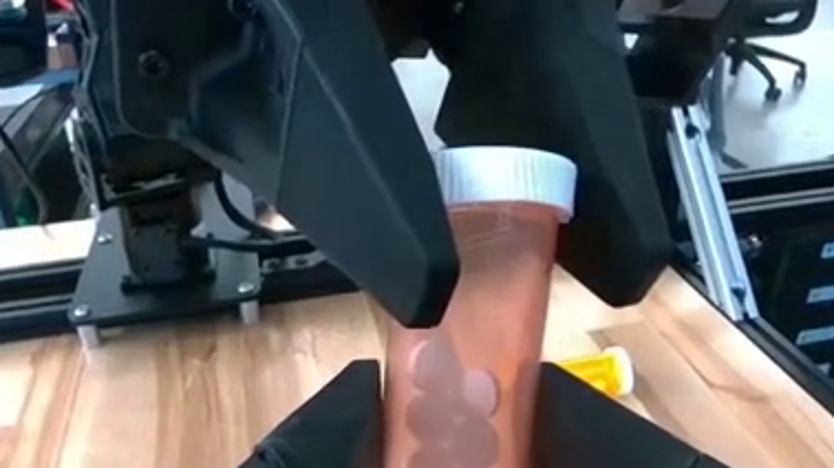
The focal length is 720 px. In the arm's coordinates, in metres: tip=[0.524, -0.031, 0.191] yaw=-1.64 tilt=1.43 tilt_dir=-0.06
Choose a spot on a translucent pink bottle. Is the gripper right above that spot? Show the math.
Translucent pink bottle: pixel (448, 449)
Where the gripper would land: (465, 398)
Offset right in the picture ≈ -0.003 m
Offset up in the picture ≈ -0.014 m
Picture right, in the arm's axes = (cos(yaw), sin(yaw)) = (cos(-1.64), sin(-1.64)) = (-0.069, -0.998)
Picture up, in the arm's axes = (-sin(yaw), cos(yaw)) = (0.998, -0.069)
Move = offset right · picture right + offset up · picture up = -0.003 · (-0.069, -0.998) + (-0.014) · (0.998, -0.069) = (-0.014, 0.004) m
New position = tip + move = (0.524, -0.031) + (-0.014, 0.004) = (0.510, -0.027) m
Distance to move = √((-0.014)² + 0.004²) = 0.015 m
Lined up (within 0.02 m)? 0.015 < 0.02, so yes
